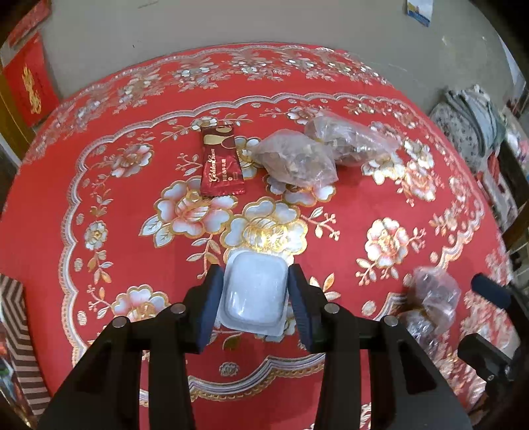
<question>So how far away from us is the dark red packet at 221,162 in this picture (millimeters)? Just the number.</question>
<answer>163</answer>
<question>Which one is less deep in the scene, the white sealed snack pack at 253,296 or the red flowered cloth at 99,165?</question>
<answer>white sealed snack pack</answer>
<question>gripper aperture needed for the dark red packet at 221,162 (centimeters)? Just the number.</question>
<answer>3.1</answer>
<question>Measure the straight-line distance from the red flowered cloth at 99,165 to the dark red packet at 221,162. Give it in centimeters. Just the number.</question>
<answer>14.2</answer>
